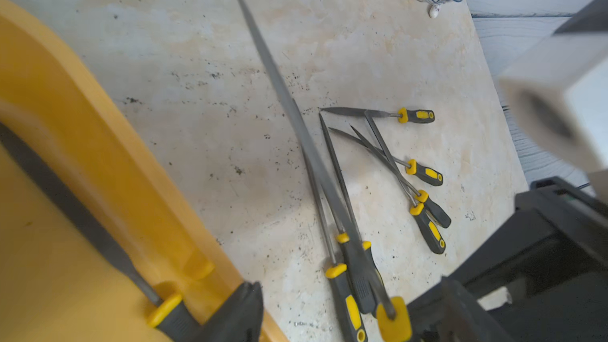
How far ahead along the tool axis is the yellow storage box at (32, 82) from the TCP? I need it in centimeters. Approximately 4.3 centimeters
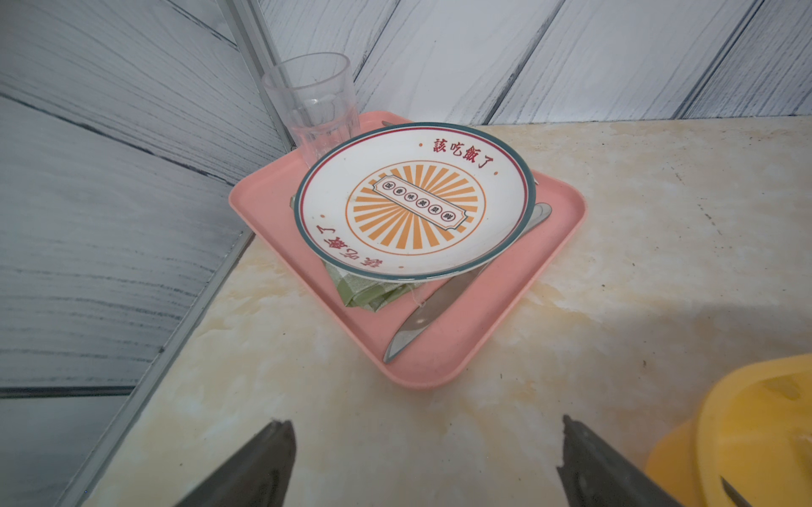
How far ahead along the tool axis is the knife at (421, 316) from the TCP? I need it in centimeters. Approximately 9.7 centimeters
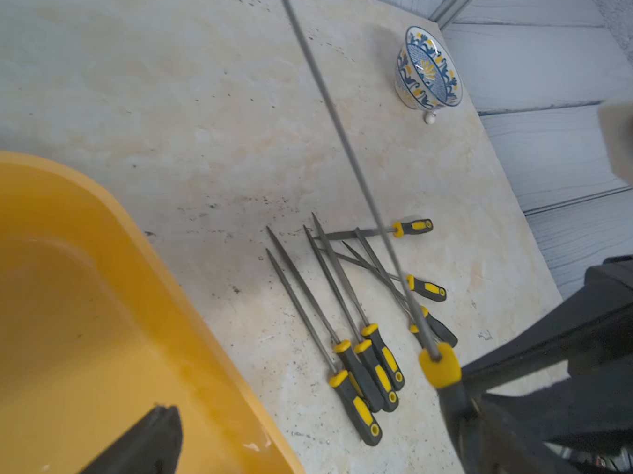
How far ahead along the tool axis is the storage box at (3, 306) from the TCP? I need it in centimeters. Approximately 6.9 centimeters
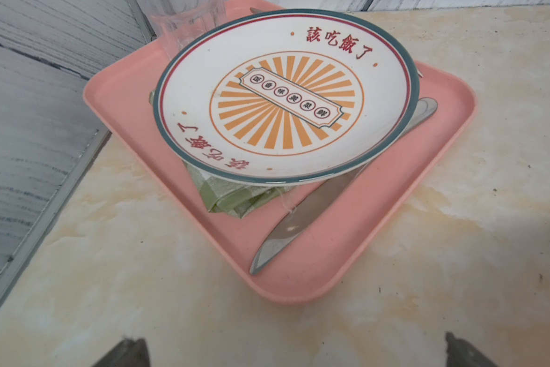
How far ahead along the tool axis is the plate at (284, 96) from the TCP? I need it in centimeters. Approximately 18.1 centimeters
